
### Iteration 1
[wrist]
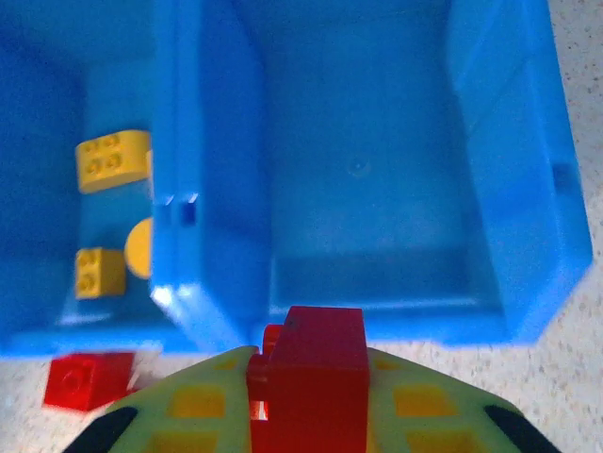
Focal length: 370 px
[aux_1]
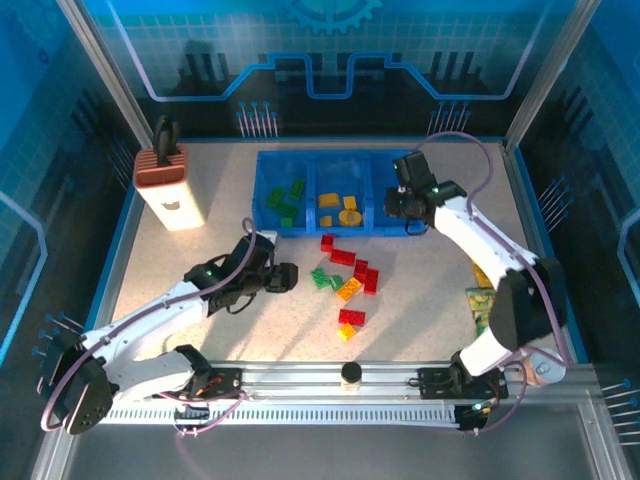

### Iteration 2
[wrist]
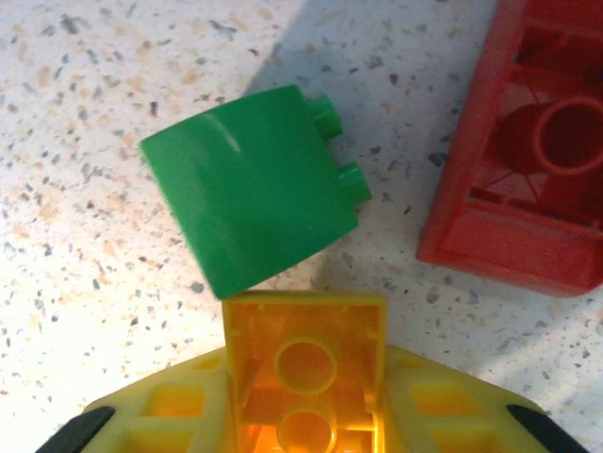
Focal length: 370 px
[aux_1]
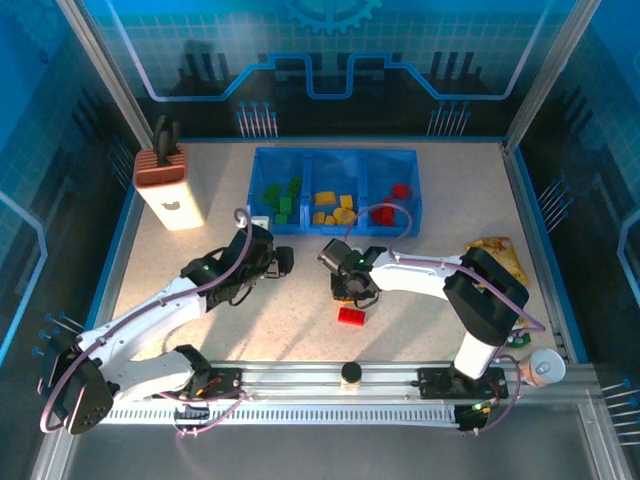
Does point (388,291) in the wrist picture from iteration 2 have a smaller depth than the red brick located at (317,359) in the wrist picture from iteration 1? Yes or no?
No.
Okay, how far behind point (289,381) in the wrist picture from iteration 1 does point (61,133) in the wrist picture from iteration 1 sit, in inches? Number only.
8.1
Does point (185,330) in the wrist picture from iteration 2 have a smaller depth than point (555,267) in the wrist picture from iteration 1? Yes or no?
Yes.
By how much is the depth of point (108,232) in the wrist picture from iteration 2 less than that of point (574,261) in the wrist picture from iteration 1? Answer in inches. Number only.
0.9
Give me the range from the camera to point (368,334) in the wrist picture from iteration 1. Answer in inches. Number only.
7.3
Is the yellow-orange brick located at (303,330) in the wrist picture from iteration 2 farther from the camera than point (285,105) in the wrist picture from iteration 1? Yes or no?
No.
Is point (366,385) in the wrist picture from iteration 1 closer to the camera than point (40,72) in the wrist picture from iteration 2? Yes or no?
Yes.
